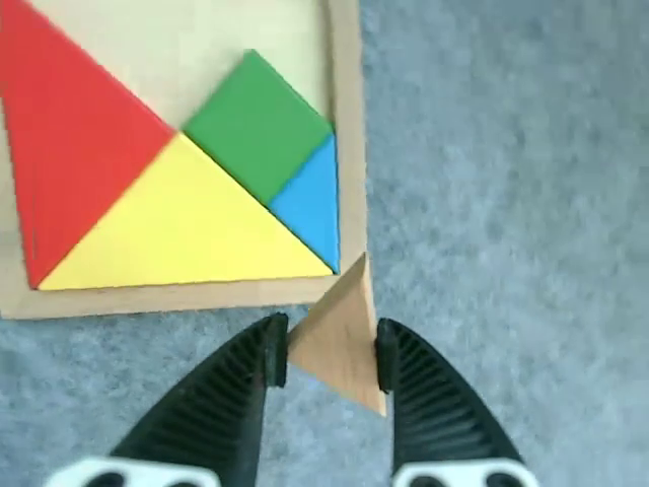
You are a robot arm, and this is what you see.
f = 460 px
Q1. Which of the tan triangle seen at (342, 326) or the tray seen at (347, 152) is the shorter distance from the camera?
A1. tan triangle

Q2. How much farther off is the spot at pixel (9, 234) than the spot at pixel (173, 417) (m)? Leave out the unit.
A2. 0.057

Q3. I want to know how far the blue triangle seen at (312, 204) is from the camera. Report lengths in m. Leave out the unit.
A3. 0.159

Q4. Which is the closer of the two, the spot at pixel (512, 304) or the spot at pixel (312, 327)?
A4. spot at pixel (312, 327)

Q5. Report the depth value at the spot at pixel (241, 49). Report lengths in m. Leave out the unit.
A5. 0.153

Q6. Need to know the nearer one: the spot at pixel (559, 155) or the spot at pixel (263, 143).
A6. spot at pixel (263, 143)

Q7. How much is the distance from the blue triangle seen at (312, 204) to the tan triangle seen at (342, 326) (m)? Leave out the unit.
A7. 0.059

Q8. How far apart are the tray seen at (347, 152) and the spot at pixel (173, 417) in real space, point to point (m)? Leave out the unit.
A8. 0.103

